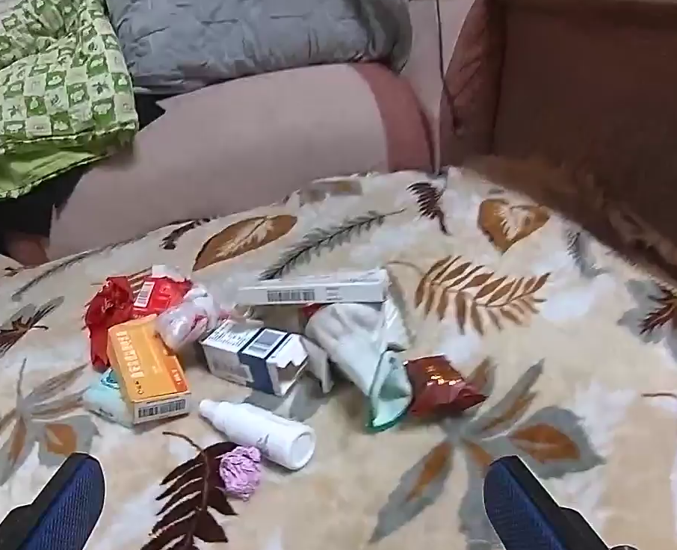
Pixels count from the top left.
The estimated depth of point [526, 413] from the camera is 12 in.
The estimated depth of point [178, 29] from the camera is 28 in.
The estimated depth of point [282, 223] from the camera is 25 in.
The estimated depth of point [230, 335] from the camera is 14 in.
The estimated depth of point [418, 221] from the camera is 22 in.
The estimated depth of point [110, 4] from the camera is 27 in.
